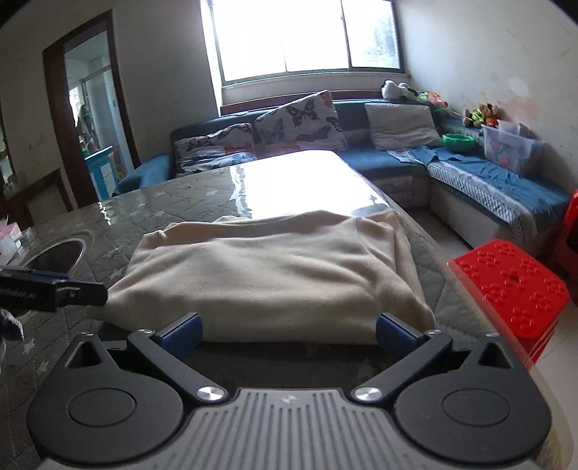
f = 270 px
* **the surface at (481, 215) to the red plastic stool at (506, 289) dist:** 2.9 feet
* **the surface at (166, 56)/the red plastic stool at (506, 289) closer to camera:** the red plastic stool at (506, 289)
* **nearest to cam (the surface at (481, 215)|the surface at (332, 64)):** the surface at (481, 215)
* **range to the surface at (110, 133):** 11.0 feet
* **the surface at (130, 118) distance from viewpoint:** 5.8 feet
* **the surface at (435, 96) distance from lens:** 6.2 feet
* **the surface at (473, 106) distance to camera:** 5.2 feet
* **est. distance the surface at (435, 96) to the surface at (110, 133):** 15.0 feet
